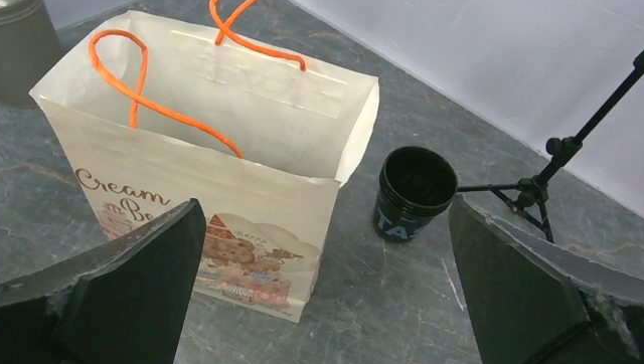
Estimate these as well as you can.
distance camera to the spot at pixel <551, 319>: 8 cm
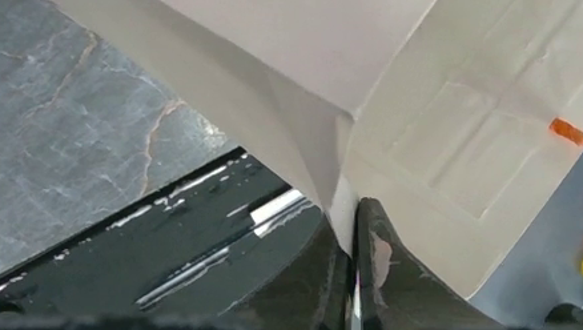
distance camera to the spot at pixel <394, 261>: 10 cm
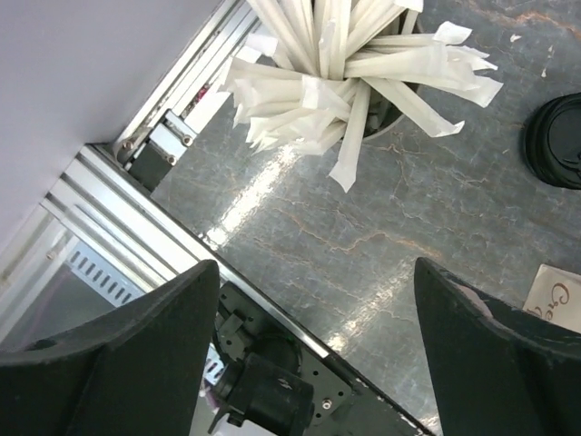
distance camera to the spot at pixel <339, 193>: 43 cm
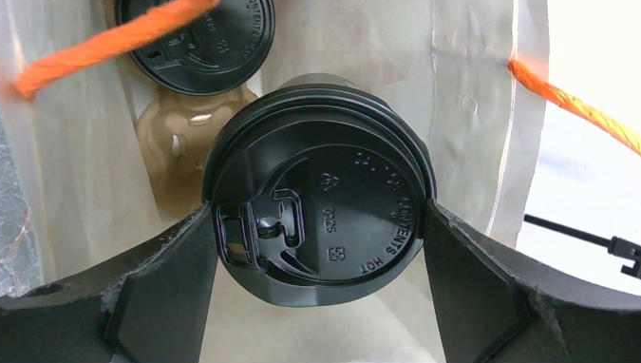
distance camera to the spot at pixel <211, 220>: 13 cm
